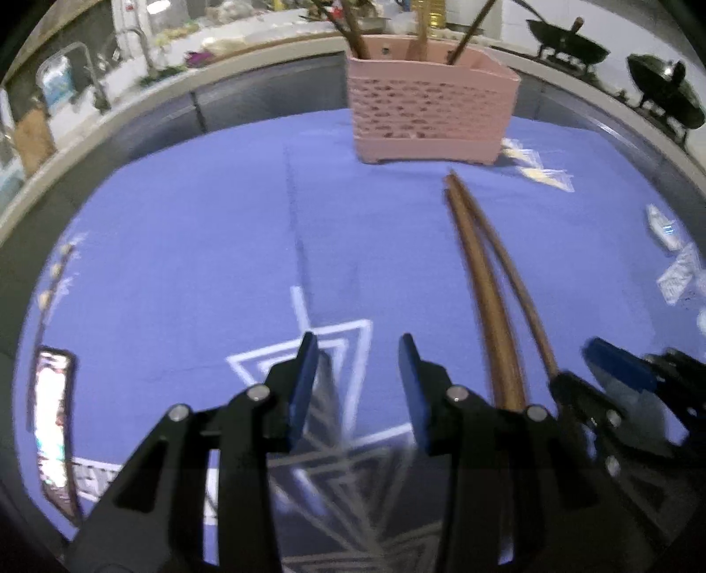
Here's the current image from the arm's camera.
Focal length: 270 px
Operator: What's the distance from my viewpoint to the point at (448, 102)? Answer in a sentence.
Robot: The scene depth at the point at (448, 102) is 0.193 m.
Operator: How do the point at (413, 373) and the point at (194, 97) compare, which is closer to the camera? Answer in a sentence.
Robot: Comparing the point at (413, 373) and the point at (194, 97), the smaller distance from the camera belongs to the point at (413, 373).
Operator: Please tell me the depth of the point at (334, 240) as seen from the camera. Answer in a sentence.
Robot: The point at (334, 240) is at a depth of 0.184 m.
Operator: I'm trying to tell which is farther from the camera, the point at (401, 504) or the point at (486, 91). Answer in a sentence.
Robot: Seen from the camera, of the point at (401, 504) and the point at (486, 91) the further one is the point at (486, 91).
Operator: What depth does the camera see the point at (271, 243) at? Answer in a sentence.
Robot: The distance between the lens and the point at (271, 243) is 0.184 m.
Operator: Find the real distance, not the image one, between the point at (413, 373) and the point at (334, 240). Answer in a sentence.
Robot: The point at (334, 240) lies at a distance from the point at (413, 373) of about 0.115 m.
